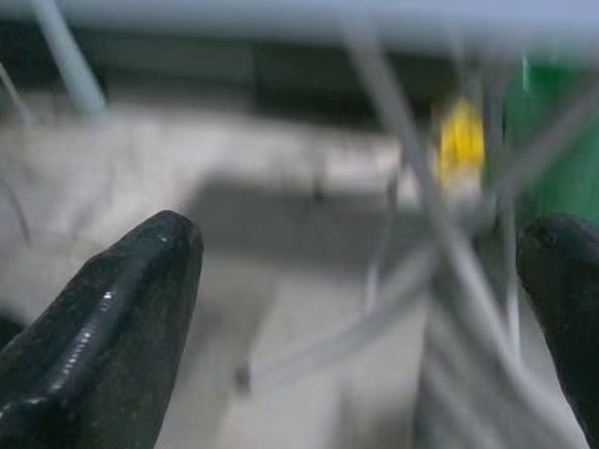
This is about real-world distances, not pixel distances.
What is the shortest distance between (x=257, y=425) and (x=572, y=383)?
2.645 ft

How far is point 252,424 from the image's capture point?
0.824 m

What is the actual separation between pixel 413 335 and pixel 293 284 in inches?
9.71

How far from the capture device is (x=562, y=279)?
0.083m

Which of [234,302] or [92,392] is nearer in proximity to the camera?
[92,392]

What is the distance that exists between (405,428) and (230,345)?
32.7 centimetres

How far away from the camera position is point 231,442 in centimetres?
81.4

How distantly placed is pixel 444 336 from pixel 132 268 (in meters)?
0.883

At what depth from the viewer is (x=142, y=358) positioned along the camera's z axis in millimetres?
72

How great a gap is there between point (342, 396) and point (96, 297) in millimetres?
820

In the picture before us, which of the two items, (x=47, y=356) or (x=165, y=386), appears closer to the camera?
(x=47, y=356)

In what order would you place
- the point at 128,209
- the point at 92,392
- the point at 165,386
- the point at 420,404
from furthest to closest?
the point at 128,209 > the point at 420,404 > the point at 165,386 > the point at 92,392

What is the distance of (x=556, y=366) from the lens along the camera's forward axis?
0.287 ft

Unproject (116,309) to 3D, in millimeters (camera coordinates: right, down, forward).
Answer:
(-24, 11, 67)

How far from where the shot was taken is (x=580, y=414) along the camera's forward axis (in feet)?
0.257

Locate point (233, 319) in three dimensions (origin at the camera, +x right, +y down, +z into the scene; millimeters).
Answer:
(-121, 172, 947)

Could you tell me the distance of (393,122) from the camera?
469 millimetres

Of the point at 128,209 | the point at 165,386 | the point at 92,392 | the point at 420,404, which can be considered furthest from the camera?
the point at 128,209

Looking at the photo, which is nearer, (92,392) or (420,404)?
(92,392)

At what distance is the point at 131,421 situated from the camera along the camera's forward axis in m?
0.070

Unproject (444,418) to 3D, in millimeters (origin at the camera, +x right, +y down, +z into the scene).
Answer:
(230, 307, 803)

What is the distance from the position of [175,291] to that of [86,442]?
0.028 meters

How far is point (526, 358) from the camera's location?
828mm
